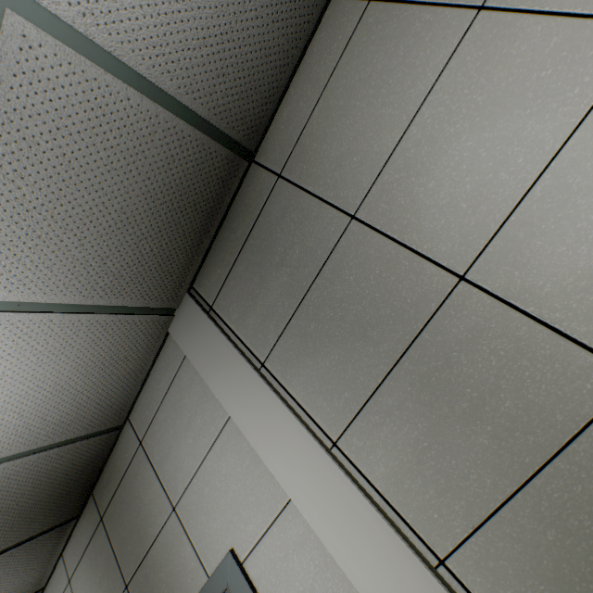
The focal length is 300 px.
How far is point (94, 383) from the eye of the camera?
1.71 meters

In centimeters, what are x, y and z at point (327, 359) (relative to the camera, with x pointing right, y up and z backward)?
(13, -27, -127)

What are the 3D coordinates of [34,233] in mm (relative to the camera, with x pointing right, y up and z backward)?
(-989, 236, -1120)

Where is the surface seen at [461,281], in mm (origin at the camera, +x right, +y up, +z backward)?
(563, 52, -1009)

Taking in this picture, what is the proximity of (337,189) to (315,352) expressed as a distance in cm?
72

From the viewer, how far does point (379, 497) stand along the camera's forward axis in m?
1.11

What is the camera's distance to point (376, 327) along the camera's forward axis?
1.16 metres

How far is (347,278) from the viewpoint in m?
1.25

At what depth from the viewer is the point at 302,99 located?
1445 mm

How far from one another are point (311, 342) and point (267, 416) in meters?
0.42

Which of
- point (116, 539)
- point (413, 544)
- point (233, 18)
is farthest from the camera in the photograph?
point (116, 539)

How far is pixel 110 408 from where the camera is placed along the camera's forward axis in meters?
1.92

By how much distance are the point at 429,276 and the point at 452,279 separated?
3.0 inches

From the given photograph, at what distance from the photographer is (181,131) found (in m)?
1.26

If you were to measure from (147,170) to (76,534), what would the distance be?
117 inches

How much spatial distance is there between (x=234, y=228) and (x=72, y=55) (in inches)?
34.9

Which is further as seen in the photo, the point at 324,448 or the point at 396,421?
the point at 324,448

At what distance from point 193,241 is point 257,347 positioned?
680 mm

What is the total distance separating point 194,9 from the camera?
1.06 meters

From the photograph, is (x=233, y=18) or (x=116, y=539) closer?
(x=233, y=18)

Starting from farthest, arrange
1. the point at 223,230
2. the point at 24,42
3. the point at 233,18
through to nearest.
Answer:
the point at 223,230, the point at 233,18, the point at 24,42

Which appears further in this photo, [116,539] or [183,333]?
[116,539]

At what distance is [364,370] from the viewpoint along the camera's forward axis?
1177 mm
